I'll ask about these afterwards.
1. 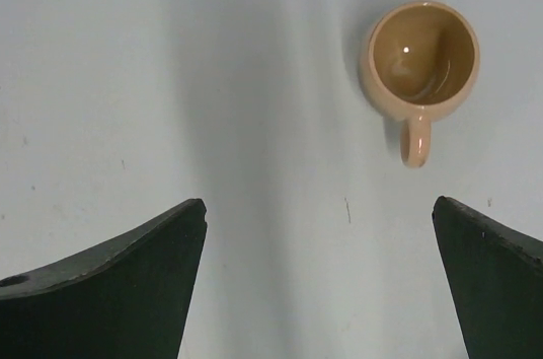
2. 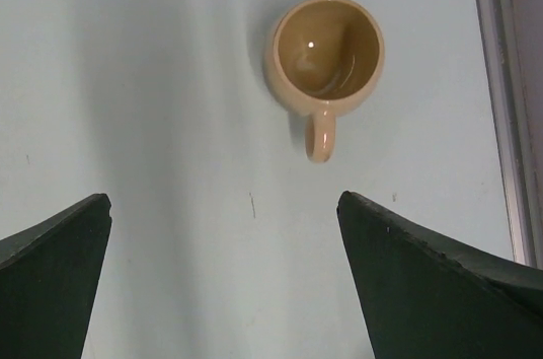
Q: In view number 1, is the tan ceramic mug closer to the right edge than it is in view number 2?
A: yes
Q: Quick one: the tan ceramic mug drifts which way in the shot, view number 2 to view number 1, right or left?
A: right
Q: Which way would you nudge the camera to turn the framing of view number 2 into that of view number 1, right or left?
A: left
